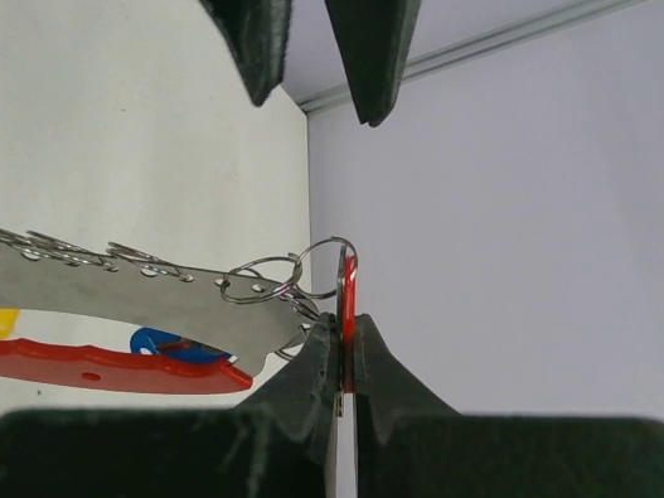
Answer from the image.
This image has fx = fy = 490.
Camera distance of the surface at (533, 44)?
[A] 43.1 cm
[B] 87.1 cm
[B] 87.1 cm
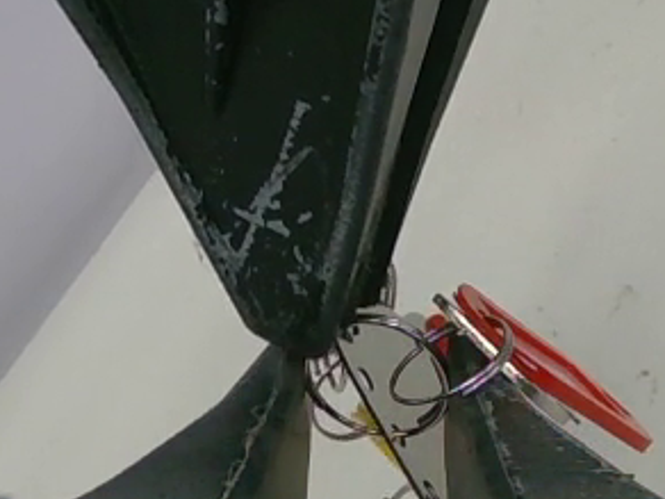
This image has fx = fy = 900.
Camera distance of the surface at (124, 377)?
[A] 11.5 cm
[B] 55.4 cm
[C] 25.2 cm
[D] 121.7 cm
[B] 55.4 cm
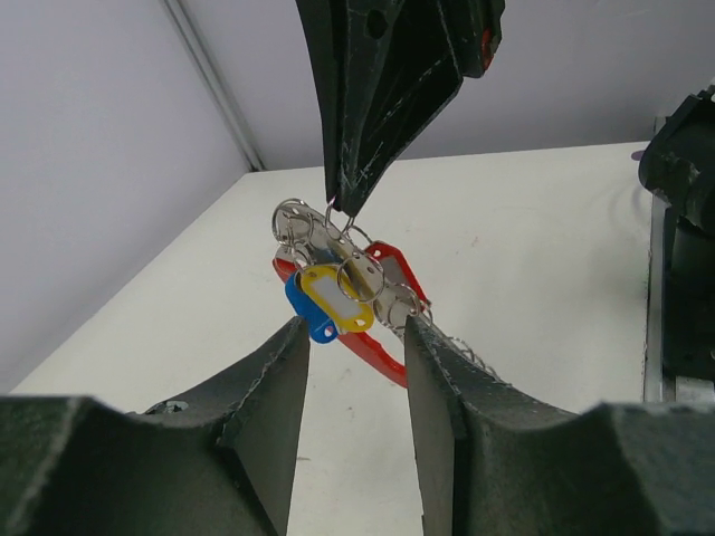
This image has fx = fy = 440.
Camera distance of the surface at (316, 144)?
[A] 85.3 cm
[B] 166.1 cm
[A] 85.3 cm
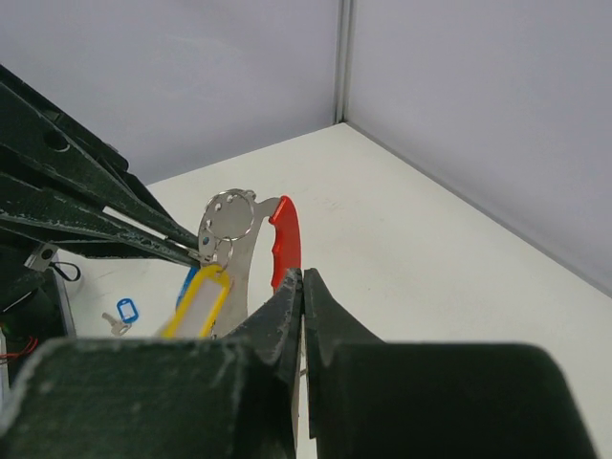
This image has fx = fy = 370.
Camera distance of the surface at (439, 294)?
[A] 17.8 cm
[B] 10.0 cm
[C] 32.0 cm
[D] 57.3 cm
[D] 57.3 cm
